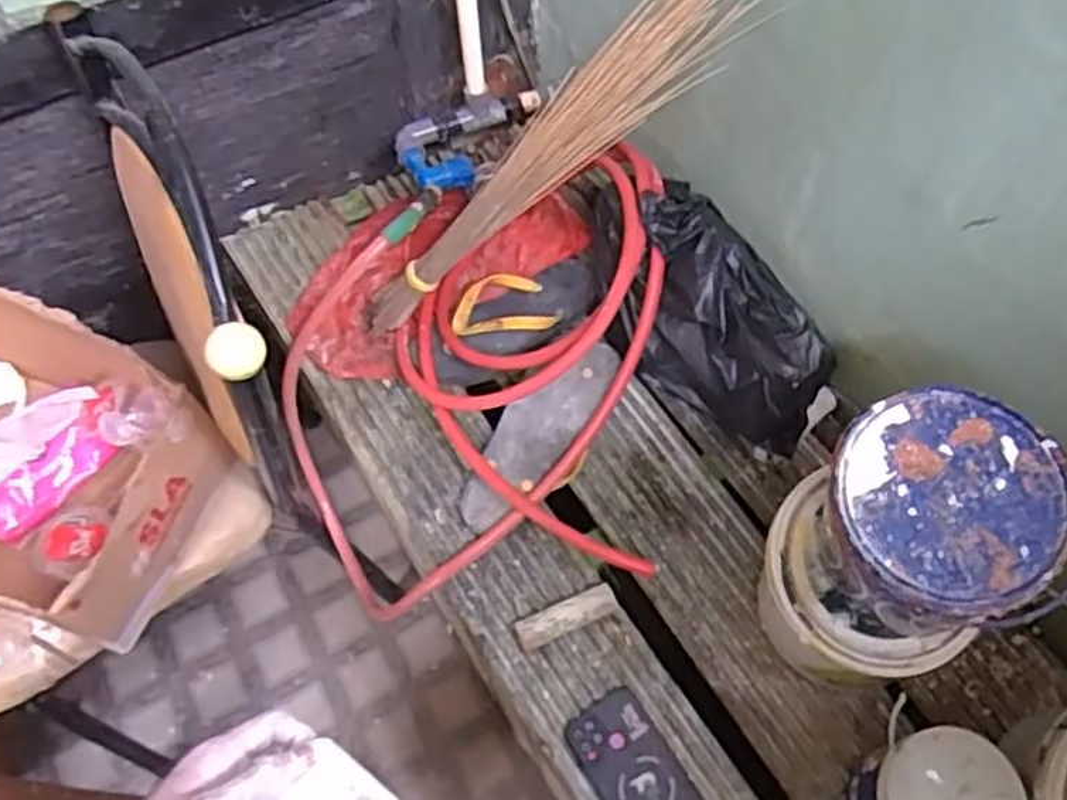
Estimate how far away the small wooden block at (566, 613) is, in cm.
90.5
